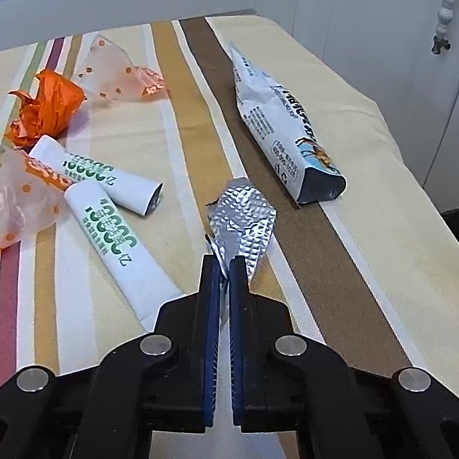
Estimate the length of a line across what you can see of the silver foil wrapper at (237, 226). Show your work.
Actual size ≈ 2.7 cm
Opposite edges: (207, 216), (270, 238)
Size in the image = √((270 − 207)² + (238 − 216)²) = 67 px
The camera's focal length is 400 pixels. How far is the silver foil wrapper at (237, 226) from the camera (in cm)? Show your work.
Distance from the camera = focal length × actual size / size in the image = 400 × 2.7 / 67 = 16.1 cm
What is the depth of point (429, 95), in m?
0.538
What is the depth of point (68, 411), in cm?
6.3
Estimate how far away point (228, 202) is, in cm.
16.6
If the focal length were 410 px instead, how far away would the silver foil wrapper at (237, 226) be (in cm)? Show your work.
Distance from the camera = focal length × actual size / size in the image = 410 × 2.7 / 67 = 16.5 cm
